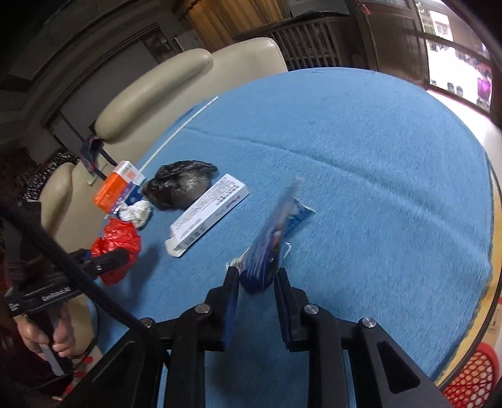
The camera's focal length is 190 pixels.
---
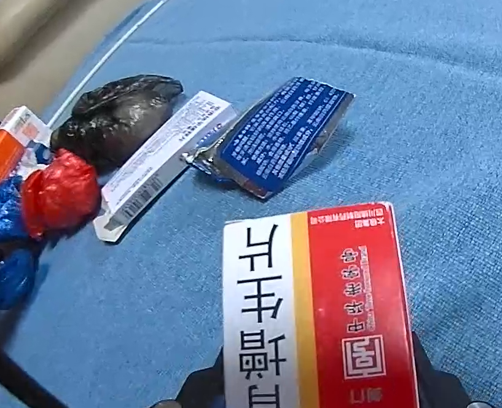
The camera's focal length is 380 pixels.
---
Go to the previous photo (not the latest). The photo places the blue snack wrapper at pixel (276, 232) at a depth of 11.6 centimetres.
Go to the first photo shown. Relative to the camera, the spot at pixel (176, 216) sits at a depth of 27.1 centimetres.
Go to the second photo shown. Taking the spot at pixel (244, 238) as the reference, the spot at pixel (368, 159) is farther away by 7.4 centimetres.
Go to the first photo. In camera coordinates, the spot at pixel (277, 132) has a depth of 28.8 centimetres.
